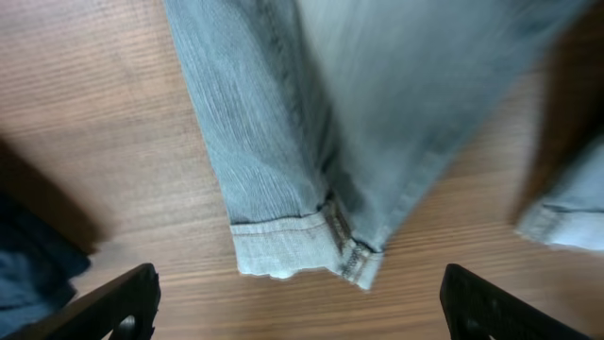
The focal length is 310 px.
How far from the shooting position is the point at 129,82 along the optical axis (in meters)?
0.159

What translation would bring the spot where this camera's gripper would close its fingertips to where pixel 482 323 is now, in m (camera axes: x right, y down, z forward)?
(0.046, 0.004, -0.020)

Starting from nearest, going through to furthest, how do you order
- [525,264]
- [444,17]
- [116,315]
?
[116,315] < [444,17] < [525,264]

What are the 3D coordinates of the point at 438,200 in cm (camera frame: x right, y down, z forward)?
(9.4, 2.1, 21.2)

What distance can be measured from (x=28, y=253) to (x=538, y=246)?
0.359 meters

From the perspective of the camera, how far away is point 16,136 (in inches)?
6.82

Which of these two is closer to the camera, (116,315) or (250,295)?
(116,315)

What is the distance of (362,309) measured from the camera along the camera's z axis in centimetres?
28.3

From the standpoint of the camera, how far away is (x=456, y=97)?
0.558ft

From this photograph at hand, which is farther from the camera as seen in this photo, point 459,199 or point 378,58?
point 459,199

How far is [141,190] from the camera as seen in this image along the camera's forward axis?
19.8 centimetres

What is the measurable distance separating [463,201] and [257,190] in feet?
0.471

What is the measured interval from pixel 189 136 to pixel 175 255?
0.106 metres

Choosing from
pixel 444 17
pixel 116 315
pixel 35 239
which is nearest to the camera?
pixel 116 315

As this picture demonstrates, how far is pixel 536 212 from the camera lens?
21.9cm

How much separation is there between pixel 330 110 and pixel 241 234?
101 millimetres

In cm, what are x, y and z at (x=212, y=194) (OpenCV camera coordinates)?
(-5.9, 1.5, 20.2)

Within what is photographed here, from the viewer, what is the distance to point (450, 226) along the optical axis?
22.7 centimetres

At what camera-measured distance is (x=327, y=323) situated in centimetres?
29.5

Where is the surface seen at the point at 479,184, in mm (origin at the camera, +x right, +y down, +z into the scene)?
(120, 9, 206)

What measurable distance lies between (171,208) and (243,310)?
0.420ft

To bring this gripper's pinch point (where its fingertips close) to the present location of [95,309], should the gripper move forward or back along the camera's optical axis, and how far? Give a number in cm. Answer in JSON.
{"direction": "back", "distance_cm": 2.8}

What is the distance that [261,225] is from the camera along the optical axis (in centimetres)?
20.2

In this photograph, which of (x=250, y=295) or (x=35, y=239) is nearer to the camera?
(x=35, y=239)

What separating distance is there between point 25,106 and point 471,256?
316 millimetres

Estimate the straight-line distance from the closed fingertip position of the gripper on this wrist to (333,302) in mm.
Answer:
202

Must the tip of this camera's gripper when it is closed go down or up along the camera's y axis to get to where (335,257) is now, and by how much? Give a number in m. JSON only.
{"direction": "down", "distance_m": 0.028}
